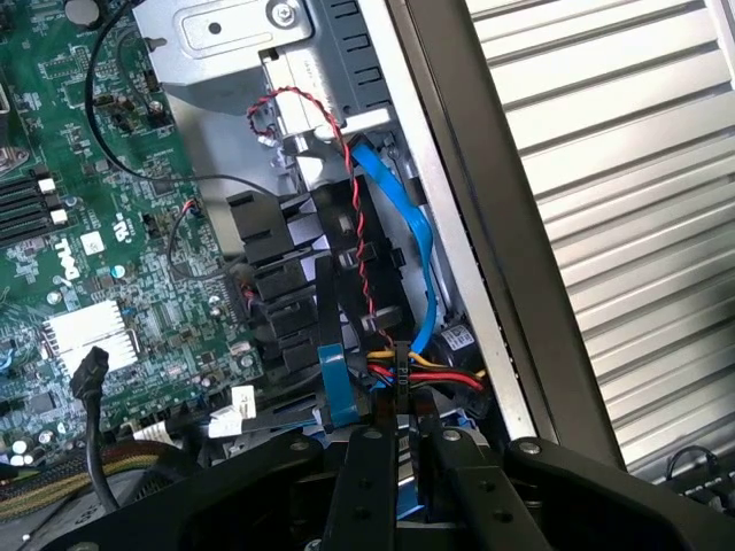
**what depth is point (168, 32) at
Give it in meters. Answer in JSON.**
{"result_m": 0.228}

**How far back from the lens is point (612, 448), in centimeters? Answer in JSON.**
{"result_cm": 18.9}

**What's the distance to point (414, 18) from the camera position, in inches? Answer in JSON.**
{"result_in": 7.0}

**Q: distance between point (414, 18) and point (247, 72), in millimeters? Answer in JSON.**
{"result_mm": 102}

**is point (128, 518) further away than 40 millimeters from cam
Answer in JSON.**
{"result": true}

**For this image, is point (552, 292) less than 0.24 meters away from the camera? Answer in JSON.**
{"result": true}

